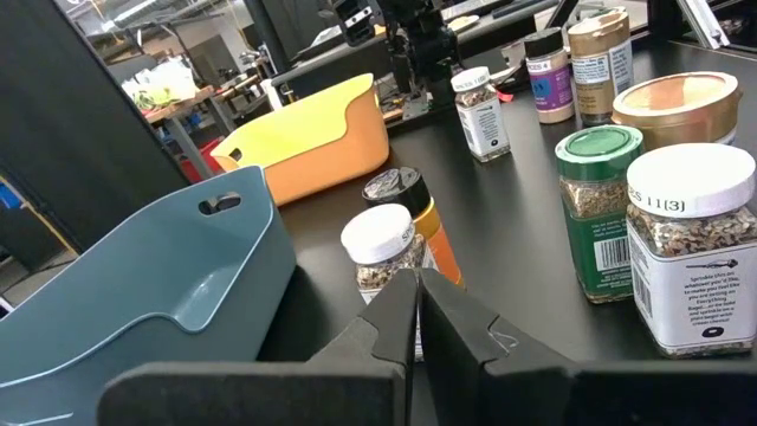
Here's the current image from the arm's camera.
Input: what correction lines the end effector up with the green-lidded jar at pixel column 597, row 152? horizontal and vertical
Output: right: 10.7cm, up: 1.8cm
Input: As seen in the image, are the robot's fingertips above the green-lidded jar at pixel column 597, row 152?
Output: no
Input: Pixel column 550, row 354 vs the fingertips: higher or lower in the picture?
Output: lower
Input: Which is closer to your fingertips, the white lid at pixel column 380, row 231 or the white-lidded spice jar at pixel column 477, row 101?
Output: the white lid
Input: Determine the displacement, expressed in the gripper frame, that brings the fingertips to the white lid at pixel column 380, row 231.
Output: left: 1.1cm, down: 3.0cm, forward: 11.4cm
